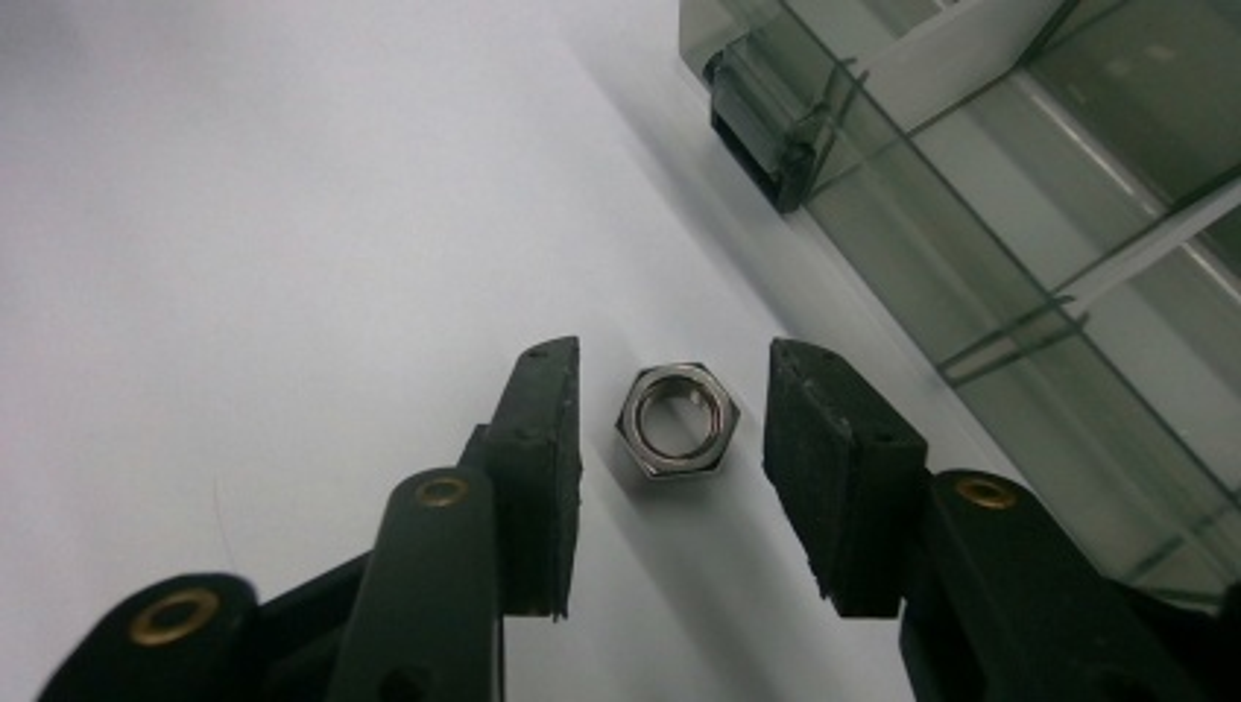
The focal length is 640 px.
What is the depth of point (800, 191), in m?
0.127
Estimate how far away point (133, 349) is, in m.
0.139
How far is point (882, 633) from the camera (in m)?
0.116
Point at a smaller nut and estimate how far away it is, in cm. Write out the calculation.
Location: (686, 381)
Edge pixels: (653, 479), (700, 365)
Span in pixels = √((700 - 653)² + (479 - 365)²) = 123 px
True span ≈ 2.3 cm
Depth = focal length × true span / span in pixels = 640 × 2.3 / 123 = 12.0 cm
